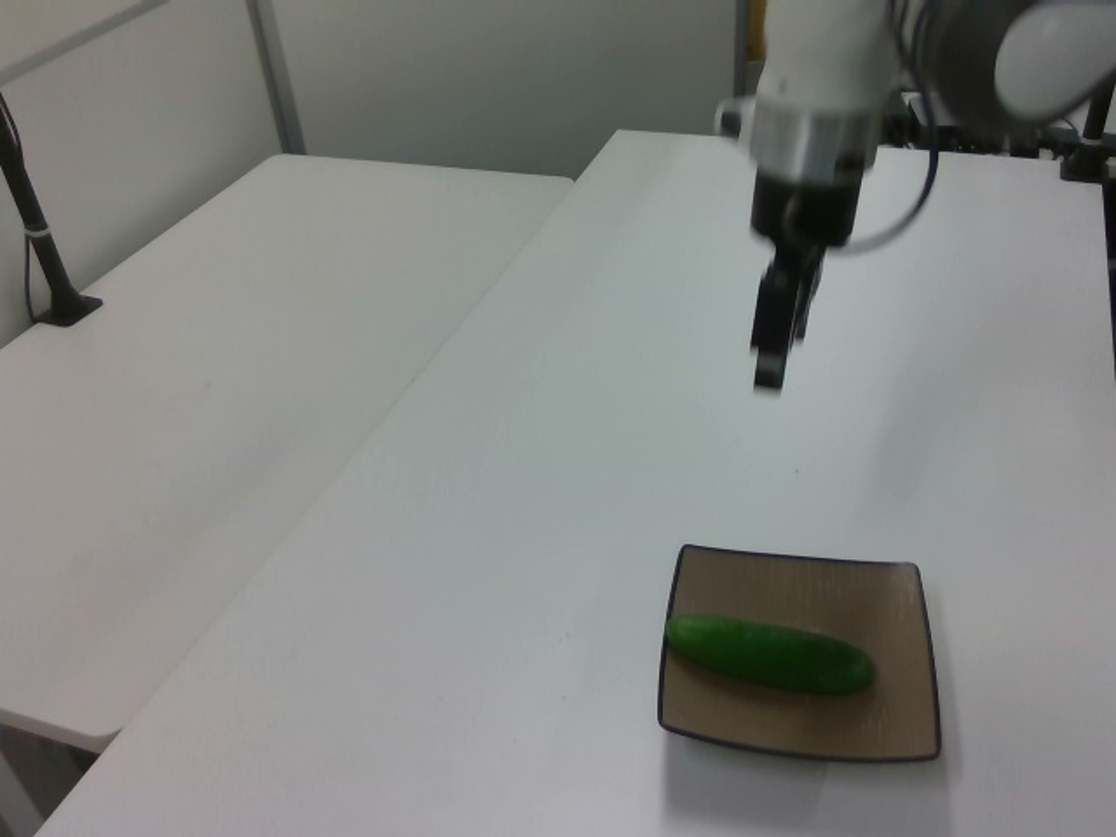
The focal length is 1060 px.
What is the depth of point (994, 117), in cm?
63.3
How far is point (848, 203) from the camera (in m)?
0.753
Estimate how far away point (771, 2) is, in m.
0.698
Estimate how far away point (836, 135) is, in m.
0.709
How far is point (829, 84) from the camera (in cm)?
69.4
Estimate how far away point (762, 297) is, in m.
0.756
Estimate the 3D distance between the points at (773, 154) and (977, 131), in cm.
13.5
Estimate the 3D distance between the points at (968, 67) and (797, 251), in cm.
18.0
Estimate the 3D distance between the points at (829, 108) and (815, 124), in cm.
1.3
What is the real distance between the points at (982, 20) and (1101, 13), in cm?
6.5
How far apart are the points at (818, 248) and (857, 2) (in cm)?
16.9
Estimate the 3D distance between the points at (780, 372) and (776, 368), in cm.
1.0
